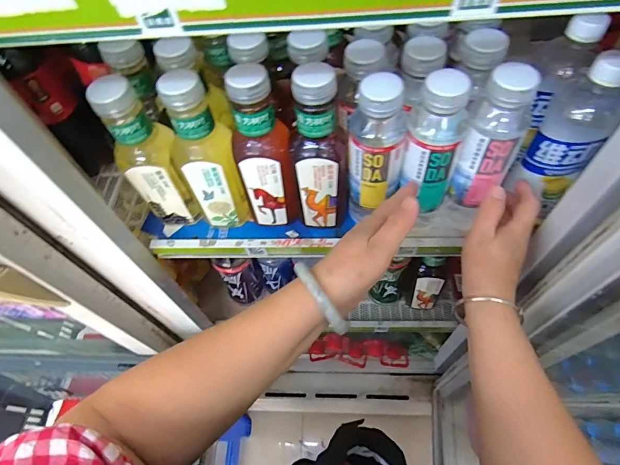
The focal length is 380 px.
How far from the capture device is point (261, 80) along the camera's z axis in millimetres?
351

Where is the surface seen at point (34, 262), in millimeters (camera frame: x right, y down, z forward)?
(-261, 29, 361)

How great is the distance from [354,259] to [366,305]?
46.7 centimetres

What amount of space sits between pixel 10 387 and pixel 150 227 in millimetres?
503

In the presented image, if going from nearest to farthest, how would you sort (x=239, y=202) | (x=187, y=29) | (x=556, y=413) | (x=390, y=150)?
1. (x=187, y=29)
2. (x=556, y=413)
3. (x=390, y=150)
4. (x=239, y=202)

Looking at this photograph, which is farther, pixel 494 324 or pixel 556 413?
pixel 494 324

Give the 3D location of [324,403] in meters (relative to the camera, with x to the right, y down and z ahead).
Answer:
(0.035, 0.411, 0.911)

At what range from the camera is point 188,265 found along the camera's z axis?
2.515 feet

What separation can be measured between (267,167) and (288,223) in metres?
0.107

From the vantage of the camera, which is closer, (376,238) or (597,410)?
(376,238)

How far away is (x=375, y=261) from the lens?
12.18 inches

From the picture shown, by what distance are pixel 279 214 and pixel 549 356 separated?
39.2cm

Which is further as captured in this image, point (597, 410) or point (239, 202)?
point (597, 410)

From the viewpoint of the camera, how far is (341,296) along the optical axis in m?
0.311

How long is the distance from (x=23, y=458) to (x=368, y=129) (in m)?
0.354

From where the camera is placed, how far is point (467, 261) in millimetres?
368

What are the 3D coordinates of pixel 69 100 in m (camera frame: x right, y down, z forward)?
(-0.305, -0.167, 0.481)

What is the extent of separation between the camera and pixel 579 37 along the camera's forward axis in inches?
14.18

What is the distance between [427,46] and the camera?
36.2 cm

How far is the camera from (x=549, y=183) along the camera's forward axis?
405 millimetres

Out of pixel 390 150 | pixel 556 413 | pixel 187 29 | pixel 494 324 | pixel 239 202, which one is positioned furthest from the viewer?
pixel 239 202

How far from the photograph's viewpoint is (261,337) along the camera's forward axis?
0.309 meters

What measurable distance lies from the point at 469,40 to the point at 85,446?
0.444 m
